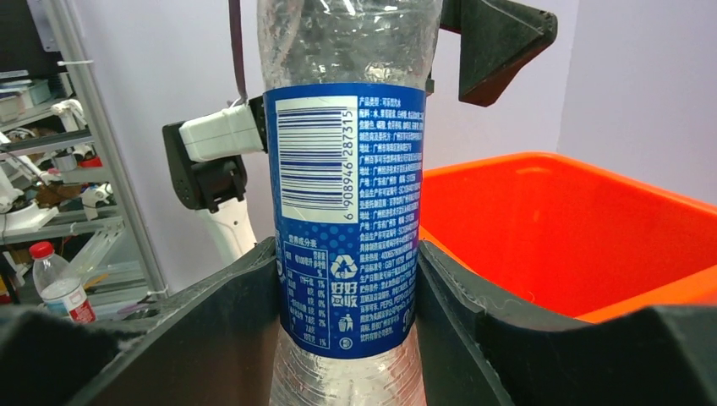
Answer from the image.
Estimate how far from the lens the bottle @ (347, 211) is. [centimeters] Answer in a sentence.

The bottle @ (347, 211) appears at a camera distance of 10.0 cm.

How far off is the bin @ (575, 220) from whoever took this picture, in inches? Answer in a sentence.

The bin @ (575, 220) sits 19.7 in from the camera.

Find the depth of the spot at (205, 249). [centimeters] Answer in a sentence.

The camera sees the spot at (205, 249) at a depth of 84.0 cm.

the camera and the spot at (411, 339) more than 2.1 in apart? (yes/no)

Yes.

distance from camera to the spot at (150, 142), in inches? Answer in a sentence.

From the lens, the spot at (150, 142) is about 28.3 in away.

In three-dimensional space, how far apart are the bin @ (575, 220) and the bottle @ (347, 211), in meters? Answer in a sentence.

The bin @ (575, 220) and the bottle @ (347, 211) sit about 0.503 m from each other.

